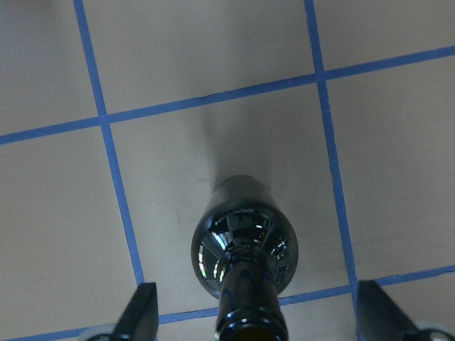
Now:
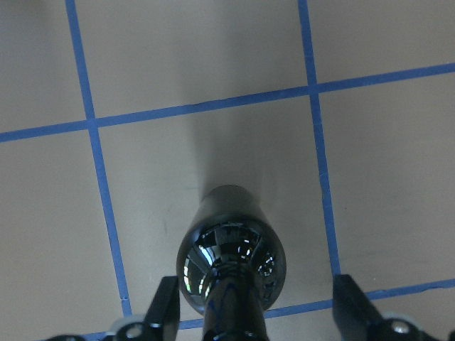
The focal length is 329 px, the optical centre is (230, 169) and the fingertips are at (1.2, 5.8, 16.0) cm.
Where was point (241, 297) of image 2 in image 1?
[255, 280]
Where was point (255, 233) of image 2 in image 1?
[267, 218]
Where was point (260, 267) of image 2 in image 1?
[273, 250]
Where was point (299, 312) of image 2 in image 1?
[314, 299]
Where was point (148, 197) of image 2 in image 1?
[161, 190]
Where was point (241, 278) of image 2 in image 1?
[254, 262]
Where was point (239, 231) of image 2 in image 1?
[251, 217]
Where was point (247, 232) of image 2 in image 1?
[258, 218]
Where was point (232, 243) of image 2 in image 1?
[245, 228]
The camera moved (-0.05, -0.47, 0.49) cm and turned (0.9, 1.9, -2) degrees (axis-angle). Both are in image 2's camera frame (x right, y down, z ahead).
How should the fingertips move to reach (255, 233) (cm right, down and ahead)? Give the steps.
In image 1: (267, 218)
Lens distortion: small
With the camera's turn undone = (267, 218) rotated by (-0.9, -1.9, 2) degrees = (254, 224)
Disparity in y = 224 - 233 = -9 px, too small to triangulate
Depth by eye ≈ 20.7 cm
Right of the camera = (x - centre x) * depth / focal length = (255 - 230) * 20.7 / 329 = 1.6 cm
Down from the camera = (y - centre y) * depth / focal length = (233 - 169) * 20.7 / 329 = 4.0 cm
From the fingertips = (right, down, depth) - fingertips = (1.6, 4.0, 20.7) - (1.2, 5.8, 16.0) = (0.4, -1.8, 4.7) cm
Would closing now pinch that exact spot? no
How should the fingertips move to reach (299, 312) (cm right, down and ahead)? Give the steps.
In image 1: (314, 299)
Lens distortion: small
With the camera's turn undone = (314, 299) rotated by (-0.9, -1.9, 2) degrees = (298, 307)
Disparity in y = 307 - 312 = -5 px, too small to triangulate
Depth by eye ≈ 37.7 cm
Right of the camera = (x - centre x) * depth / focal length = (299 - 230) * 37.7 / 329 = 7.9 cm
Down from the camera = (y - centre y) * depth / focal length = (312 - 169) * 37.7 / 329 = 16.4 cm
From the fingertips = (right, down, depth) - fingertips = (7.9, 16.4, 37.7) - (1.2, 5.8, 16.0) = (6.7, 10.6, 21.7) cm
Would closing now pinch that exact spot? no
